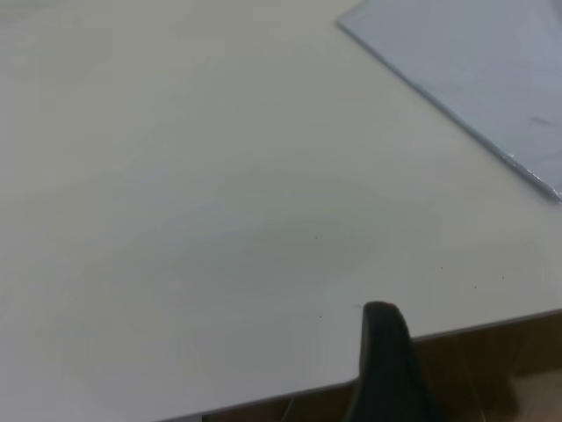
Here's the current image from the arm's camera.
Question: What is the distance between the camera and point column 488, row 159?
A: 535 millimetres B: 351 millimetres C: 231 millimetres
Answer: A

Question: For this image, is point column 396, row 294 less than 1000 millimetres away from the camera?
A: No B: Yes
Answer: B

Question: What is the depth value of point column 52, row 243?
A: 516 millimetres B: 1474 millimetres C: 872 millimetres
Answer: A

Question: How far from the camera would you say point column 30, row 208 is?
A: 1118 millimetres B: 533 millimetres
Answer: B

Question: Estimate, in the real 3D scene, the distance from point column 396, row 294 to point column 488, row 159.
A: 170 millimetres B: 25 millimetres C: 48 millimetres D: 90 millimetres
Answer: A

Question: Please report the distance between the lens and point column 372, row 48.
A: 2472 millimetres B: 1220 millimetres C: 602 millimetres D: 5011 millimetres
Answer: C

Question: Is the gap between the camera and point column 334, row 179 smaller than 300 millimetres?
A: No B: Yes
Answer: A

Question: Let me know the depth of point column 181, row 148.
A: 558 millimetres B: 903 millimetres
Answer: A

